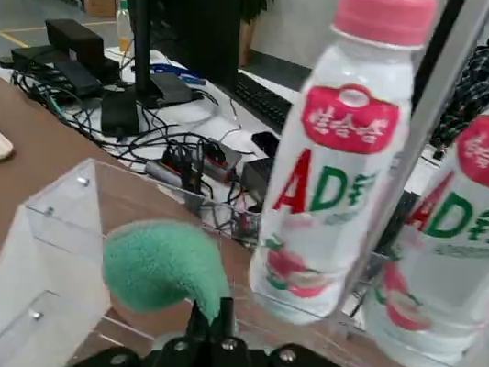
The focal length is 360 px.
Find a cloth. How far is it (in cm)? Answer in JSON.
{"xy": [161, 264], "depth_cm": 14.6}
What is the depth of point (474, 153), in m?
0.161
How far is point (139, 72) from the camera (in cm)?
93.8
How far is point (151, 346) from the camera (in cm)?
39.7
